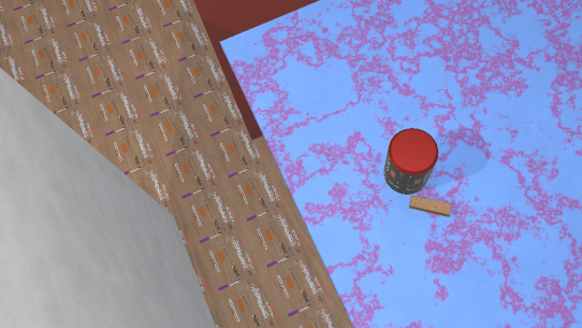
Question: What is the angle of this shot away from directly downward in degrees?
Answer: 20

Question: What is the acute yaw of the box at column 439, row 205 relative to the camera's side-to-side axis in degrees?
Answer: 15

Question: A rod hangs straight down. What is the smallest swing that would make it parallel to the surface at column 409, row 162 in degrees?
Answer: 90

